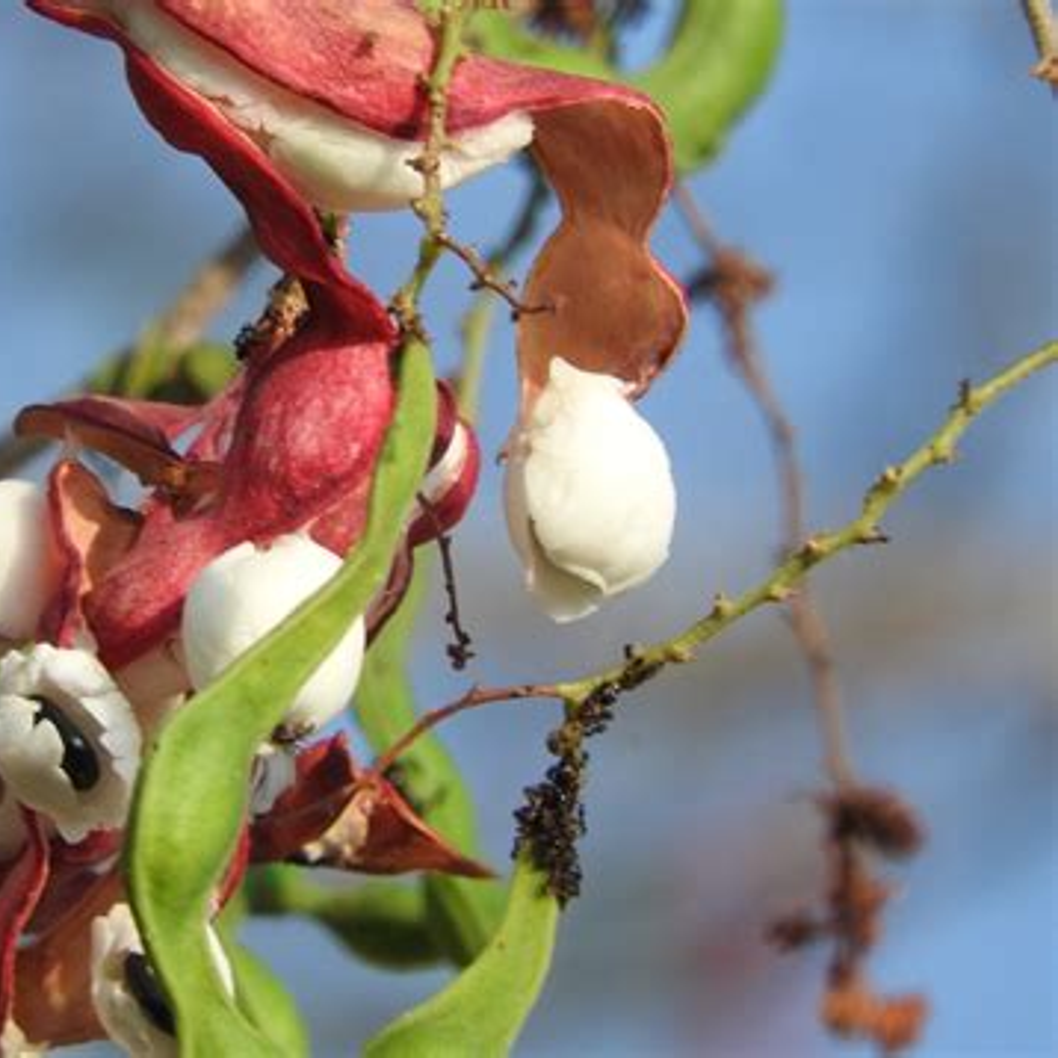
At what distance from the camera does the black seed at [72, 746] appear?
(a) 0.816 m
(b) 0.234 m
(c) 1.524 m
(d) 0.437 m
d
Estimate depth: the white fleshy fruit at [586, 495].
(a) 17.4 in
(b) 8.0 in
a
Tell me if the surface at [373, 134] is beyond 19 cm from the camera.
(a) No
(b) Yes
b
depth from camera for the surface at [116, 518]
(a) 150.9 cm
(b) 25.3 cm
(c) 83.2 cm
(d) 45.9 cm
d
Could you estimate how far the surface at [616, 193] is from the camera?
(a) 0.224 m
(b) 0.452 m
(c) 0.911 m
b
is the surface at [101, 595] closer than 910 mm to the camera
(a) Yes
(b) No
a
